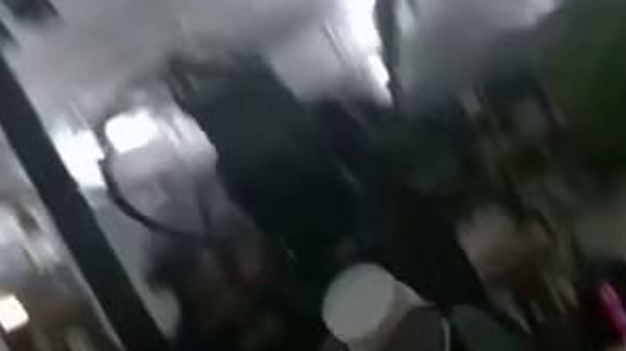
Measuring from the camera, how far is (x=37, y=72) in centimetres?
405.4

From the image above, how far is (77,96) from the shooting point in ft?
13.845

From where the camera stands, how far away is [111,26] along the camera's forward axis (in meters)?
4.013

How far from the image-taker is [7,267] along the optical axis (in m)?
4.548

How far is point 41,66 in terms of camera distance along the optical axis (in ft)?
13.275

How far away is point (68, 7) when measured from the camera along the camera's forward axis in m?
3.873
